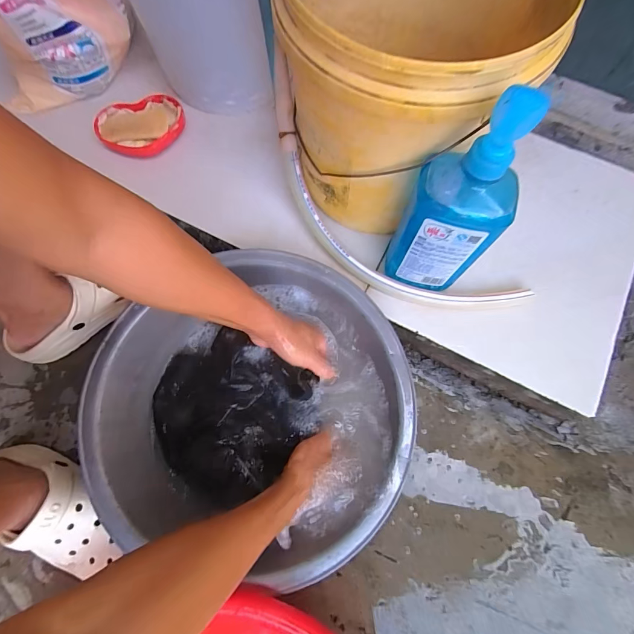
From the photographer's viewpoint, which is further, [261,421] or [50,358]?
[50,358]

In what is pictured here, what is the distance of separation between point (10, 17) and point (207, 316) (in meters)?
0.451

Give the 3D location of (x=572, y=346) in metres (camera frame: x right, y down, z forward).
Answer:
(0.337, 0.039, 0.457)

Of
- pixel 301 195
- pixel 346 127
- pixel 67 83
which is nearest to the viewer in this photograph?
pixel 346 127

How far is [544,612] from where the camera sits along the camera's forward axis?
1.365 feet

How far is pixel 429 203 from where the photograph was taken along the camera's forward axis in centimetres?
31.9

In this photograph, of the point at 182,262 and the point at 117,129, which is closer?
the point at 182,262

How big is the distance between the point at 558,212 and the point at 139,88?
2.185 ft

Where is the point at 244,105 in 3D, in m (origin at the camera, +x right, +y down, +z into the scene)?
(-0.113, -0.327, 0.536)

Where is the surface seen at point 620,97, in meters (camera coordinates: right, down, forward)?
(0.428, -0.310, 0.489)

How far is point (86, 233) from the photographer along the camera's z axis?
0.234 m

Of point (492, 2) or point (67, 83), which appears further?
point (67, 83)

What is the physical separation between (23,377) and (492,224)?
0.616m

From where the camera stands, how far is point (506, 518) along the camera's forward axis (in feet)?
1.456

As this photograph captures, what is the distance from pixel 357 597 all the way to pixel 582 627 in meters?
0.271

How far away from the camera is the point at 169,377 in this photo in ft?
1.486

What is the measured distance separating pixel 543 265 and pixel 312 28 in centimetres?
42.2

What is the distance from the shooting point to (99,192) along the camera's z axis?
23.8 centimetres

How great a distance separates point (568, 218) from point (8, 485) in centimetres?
76.0

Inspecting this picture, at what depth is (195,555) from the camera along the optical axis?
27.0cm

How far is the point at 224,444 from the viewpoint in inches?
16.54

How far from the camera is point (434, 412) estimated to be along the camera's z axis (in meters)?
0.477

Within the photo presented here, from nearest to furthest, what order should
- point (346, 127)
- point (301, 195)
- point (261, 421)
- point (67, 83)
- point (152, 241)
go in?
point (152, 241), point (346, 127), point (261, 421), point (301, 195), point (67, 83)
